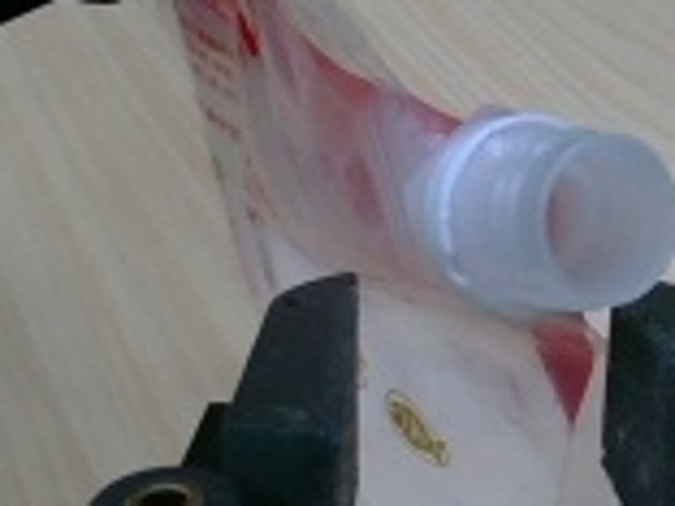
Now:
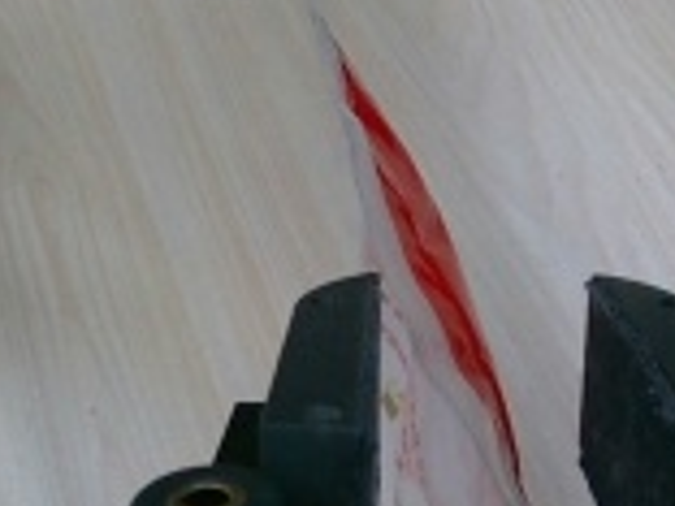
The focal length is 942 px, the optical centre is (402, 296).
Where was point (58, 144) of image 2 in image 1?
out of view
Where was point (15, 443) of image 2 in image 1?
out of view
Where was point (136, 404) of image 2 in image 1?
out of view
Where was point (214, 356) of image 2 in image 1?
out of view
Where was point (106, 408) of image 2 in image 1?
out of view
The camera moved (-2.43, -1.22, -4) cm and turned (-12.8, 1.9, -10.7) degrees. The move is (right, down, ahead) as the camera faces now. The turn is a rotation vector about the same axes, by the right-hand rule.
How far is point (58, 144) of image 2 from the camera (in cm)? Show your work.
Same point in image 1: out of view, so can't triangulate
Depth ~ 35.0 cm
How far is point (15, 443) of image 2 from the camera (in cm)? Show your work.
Same point in image 1: out of view, so can't triangulate
Depth ~ 30.6 cm
